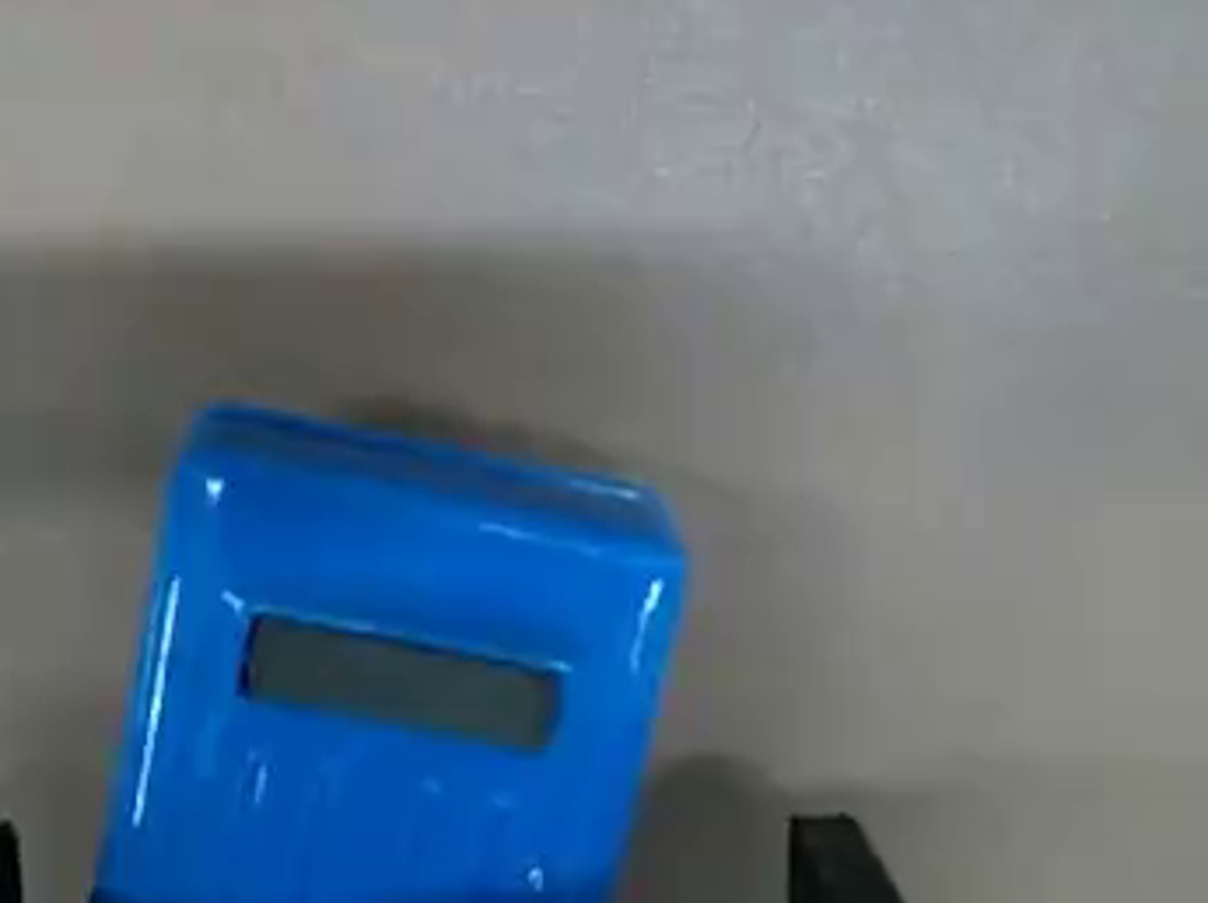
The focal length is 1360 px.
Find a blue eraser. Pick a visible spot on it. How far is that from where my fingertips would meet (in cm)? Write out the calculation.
Where the fingertips would meet: at (417, 834), depth ~ 15.6 cm
Blue eraser: at (404, 649), depth ~ 13.0 cm
Forward = object depth - fingertip depth = 13.0 - 15.6 = -2.6 cm
Right of the fingertips ~ 0.0 cm
Down from the fingertips ~ -2.7 cm
Total distance = sqrt(forward**2 + right**2 + down**2) = sqrt((-2.6)**2 + 0.0**2 + (-2.7)**2) = 3.7 cm
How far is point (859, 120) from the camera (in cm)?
15.7
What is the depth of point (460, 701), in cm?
13.0
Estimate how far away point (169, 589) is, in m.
0.129
